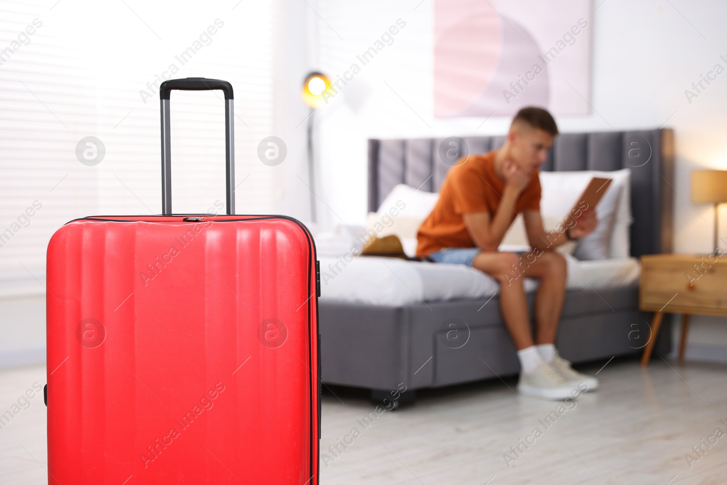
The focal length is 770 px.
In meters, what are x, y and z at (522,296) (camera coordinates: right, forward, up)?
(0.59, 2.86, -0.20)

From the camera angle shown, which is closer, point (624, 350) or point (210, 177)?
point (624, 350)

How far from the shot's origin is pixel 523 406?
265cm

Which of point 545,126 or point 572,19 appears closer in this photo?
point 545,126

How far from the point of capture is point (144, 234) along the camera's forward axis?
1.33m

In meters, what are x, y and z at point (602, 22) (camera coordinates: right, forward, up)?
(1.21, 3.92, 1.12)

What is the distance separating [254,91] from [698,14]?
252 centimetres

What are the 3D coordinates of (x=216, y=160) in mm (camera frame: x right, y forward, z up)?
(-855, 4488, 478)

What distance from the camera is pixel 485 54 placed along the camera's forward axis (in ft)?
14.1

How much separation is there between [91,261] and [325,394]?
1619mm

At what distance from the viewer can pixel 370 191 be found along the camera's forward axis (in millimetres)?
4648

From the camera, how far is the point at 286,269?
1.31 meters

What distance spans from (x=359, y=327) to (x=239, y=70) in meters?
2.54

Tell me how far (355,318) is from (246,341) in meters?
1.34

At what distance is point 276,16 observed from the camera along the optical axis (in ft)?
16.0

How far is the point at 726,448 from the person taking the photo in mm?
2164

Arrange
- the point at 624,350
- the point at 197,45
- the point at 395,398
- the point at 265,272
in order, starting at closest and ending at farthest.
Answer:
1. the point at 265,272
2. the point at 395,398
3. the point at 624,350
4. the point at 197,45

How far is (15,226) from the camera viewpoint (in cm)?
358

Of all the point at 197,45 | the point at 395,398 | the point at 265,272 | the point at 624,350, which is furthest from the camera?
the point at 197,45

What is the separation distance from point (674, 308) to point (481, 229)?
3.64 ft

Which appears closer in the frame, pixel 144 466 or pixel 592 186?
pixel 144 466

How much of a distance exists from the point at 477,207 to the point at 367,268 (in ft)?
1.69

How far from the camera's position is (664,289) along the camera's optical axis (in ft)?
11.2
